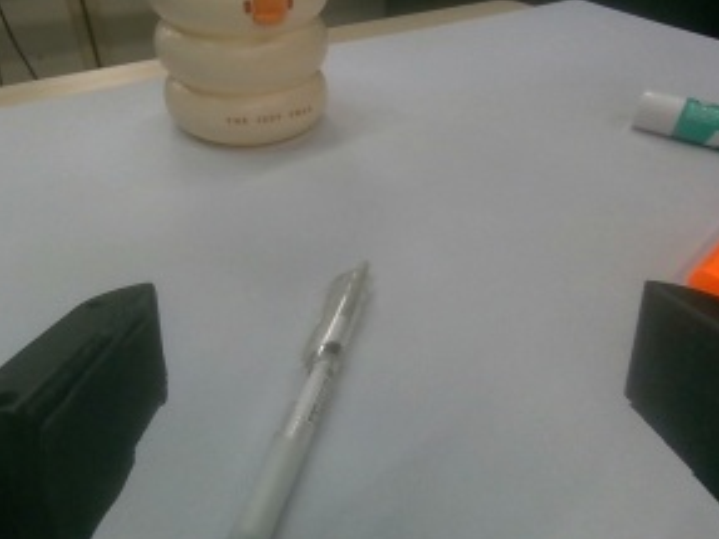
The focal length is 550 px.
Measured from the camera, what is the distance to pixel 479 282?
245 millimetres

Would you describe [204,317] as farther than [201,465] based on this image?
Yes

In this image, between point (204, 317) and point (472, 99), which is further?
point (472, 99)

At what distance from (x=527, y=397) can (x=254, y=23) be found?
0.224 meters

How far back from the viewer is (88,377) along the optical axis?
0.069m

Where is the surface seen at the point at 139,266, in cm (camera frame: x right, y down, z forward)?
(-10.0, -0.1, 24.2)

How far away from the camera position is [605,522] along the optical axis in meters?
0.164

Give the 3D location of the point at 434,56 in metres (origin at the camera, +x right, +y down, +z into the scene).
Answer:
(0.064, -0.183, 0.470)

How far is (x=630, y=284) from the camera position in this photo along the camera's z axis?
0.818ft

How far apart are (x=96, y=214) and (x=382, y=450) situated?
0.190m

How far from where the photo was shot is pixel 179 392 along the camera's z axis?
192 millimetres

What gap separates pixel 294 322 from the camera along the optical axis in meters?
0.221

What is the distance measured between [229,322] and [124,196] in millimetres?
114

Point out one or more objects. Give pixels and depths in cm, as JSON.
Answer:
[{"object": "holder", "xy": [239, 53], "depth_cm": 29.1}, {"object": "pen", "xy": [309, 407], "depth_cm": 18.6}]

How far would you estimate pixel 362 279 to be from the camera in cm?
23.6

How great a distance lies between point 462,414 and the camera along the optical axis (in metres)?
0.191

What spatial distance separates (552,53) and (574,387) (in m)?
0.379
